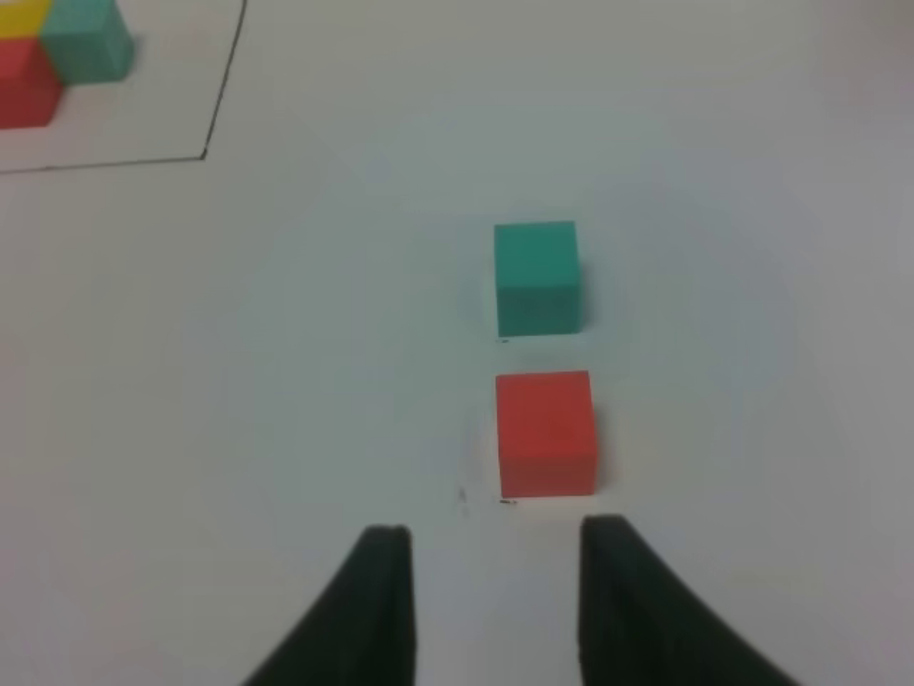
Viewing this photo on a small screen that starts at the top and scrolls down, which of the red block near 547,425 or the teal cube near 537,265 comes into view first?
the teal cube
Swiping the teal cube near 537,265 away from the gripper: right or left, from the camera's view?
right
